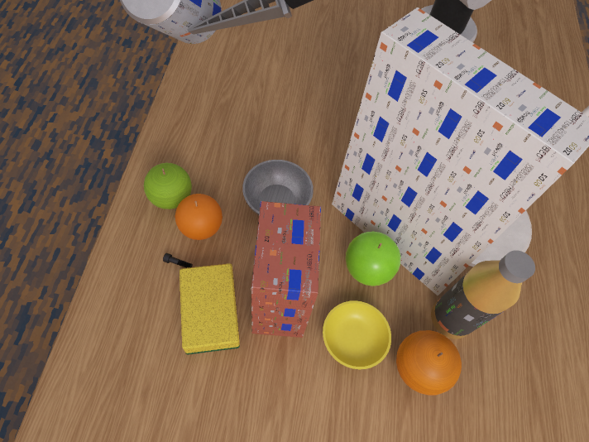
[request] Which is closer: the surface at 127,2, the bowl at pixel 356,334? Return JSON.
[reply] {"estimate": "surface at 127,2"}
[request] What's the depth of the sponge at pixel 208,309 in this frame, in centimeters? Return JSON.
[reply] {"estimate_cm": 55.1}
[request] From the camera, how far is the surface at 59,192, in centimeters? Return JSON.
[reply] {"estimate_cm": 167.3}
